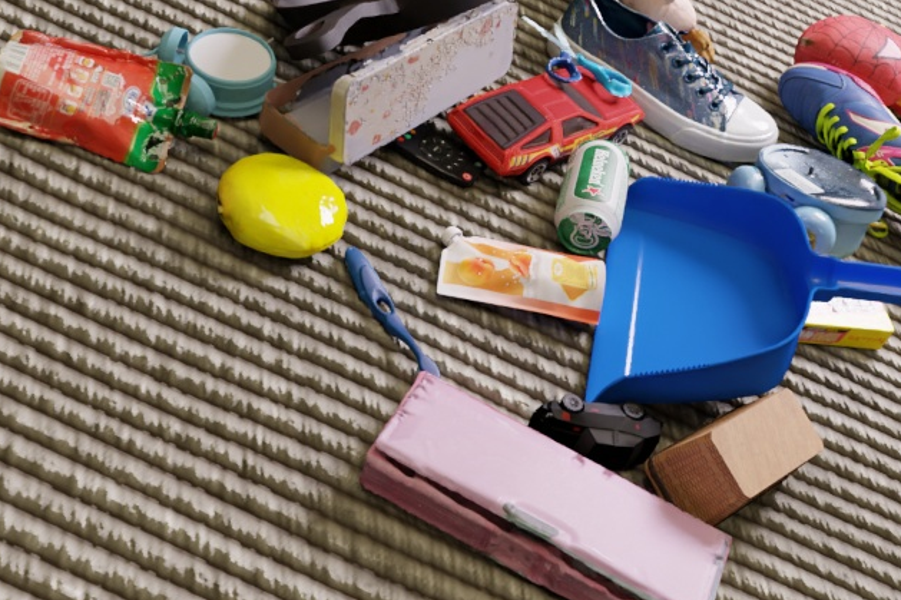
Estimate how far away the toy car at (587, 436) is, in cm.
87.9
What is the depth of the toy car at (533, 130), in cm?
111.4
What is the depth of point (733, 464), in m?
0.861
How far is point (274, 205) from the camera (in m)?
0.913
